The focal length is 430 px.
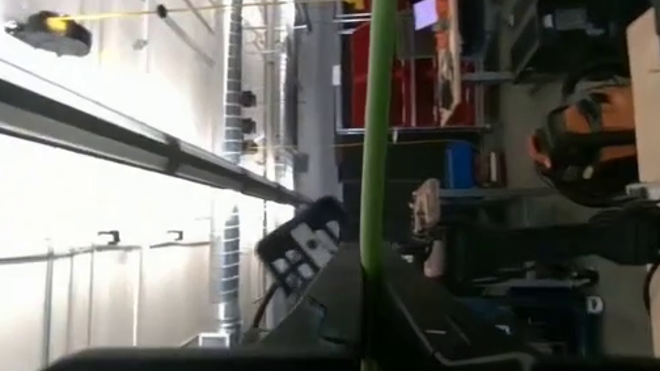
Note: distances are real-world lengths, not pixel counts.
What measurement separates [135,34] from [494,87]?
3.389 meters

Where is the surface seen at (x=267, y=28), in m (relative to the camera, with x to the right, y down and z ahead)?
(-0.719, -1.813, 4.892)

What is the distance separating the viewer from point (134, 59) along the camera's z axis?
125.17 inches

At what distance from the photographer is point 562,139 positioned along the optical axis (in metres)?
1.742

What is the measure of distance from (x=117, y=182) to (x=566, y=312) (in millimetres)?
3083

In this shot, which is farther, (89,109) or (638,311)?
(638,311)

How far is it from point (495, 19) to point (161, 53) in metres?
2.689

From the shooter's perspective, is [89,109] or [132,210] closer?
[89,109]

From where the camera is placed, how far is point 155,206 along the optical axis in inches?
132.49

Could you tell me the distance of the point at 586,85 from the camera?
207.7 centimetres

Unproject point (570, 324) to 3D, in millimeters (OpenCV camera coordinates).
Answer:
(1455, 841, 2553)

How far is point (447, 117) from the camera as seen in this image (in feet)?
10.538

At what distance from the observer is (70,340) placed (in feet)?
8.185

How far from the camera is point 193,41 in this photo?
3.871 m

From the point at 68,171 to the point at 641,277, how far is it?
3208mm

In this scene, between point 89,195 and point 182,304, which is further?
point 182,304

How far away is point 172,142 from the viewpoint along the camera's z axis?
219.4 centimetres
